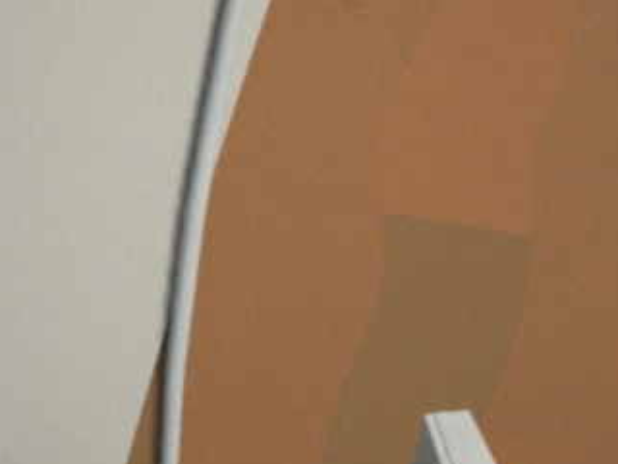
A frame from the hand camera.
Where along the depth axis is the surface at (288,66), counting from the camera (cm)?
About 11.1 cm
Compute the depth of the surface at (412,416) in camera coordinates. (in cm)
About 13.4 cm
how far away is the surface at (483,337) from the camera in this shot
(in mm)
About 133 mm
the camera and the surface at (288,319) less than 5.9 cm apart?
Nope
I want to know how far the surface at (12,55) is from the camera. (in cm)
About 9.9 cm
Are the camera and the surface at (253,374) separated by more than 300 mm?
Nope
